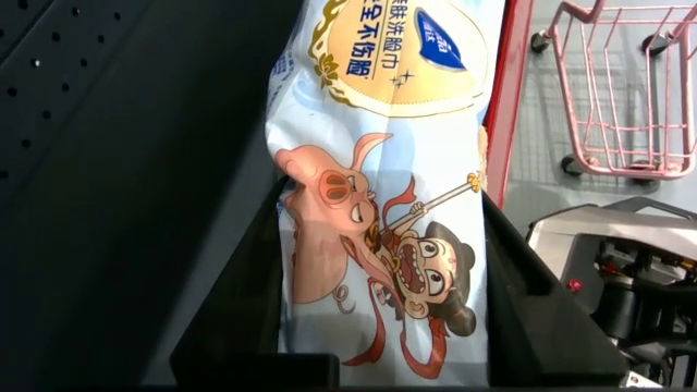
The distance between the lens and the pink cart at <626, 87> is 1.18 meters.
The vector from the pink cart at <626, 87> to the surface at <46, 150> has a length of 1.50 meters.
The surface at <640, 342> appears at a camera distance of 0.72 meters.
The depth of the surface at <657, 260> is 0.77 meters.
